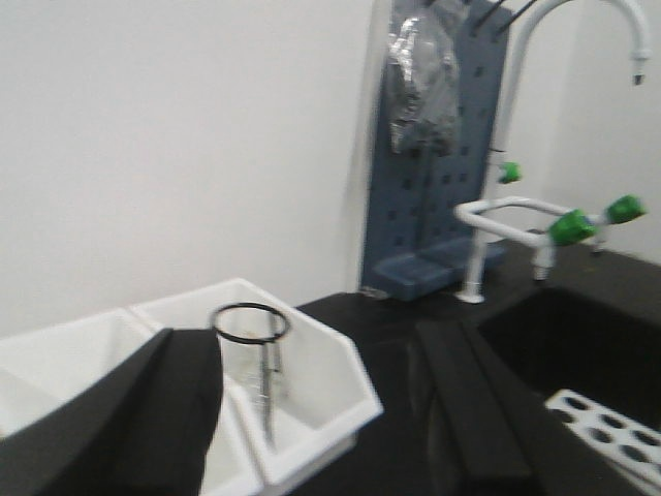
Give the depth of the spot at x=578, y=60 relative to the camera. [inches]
53.3
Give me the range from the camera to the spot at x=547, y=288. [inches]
41.9
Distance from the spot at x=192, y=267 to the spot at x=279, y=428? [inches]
9.4
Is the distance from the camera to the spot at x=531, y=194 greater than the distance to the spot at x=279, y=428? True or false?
true
